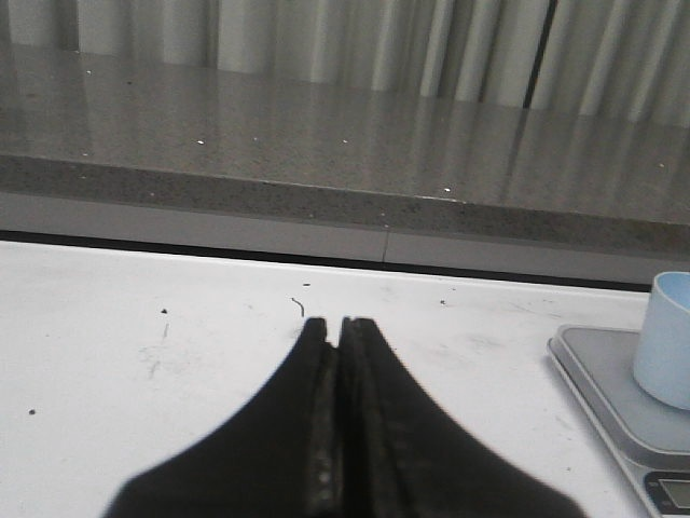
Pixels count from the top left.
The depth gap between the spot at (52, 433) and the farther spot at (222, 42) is 0.734 m.
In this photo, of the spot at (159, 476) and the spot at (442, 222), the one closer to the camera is the spot at (159, 476).
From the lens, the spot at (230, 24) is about 1.067 m away.
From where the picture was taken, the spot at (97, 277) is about 0.525 m away.
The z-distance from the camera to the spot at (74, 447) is 0.341 m.
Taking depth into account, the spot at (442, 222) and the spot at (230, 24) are 0.712 m apart.
